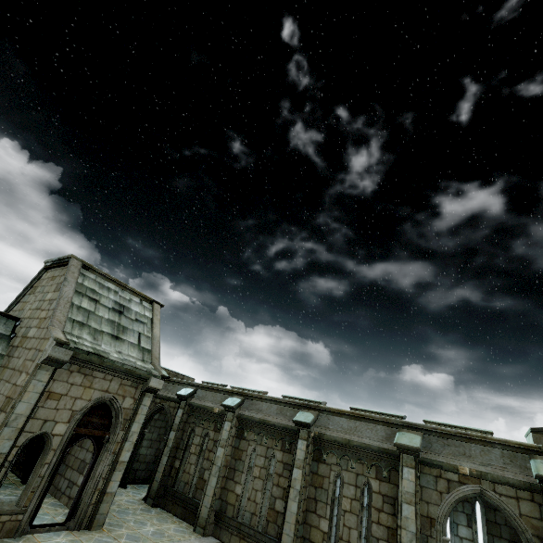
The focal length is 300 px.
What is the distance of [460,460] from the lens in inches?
350

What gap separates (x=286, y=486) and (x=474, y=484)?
618cm

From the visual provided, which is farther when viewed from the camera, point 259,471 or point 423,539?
point 259,471

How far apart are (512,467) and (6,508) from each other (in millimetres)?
13917

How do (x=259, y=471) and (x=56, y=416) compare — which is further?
(x=259, y=471)

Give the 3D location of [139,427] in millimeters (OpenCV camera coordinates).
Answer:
(-4932, 5840, 11243)

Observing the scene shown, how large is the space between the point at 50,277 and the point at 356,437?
532 inches

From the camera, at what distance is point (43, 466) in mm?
8811

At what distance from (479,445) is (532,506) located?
1.56m

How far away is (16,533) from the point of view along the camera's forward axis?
823 centimetres

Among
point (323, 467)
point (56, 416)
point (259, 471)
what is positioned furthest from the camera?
point (259, 471)

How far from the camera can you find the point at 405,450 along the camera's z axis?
30.6 feet

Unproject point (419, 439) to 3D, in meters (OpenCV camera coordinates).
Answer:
(4.66, 5.30, 9.40)

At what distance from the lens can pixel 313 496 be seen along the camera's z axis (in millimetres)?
10555

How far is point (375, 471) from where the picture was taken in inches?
393

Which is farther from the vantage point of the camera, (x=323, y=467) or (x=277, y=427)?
(x=277, y=427)

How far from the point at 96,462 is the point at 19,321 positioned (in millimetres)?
6020

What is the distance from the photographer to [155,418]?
1714 cm

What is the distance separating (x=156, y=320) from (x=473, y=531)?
1452 cm

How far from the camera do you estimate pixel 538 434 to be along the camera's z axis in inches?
347

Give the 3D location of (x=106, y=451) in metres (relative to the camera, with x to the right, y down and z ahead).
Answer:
(-5.66, 6.18, 10.33)

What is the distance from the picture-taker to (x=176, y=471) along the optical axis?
13.9 metres

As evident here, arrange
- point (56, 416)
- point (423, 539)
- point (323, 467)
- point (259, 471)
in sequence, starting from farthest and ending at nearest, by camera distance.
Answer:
point (259, 471)
point (323, 467)
point (56, 416)
point (423, 539)
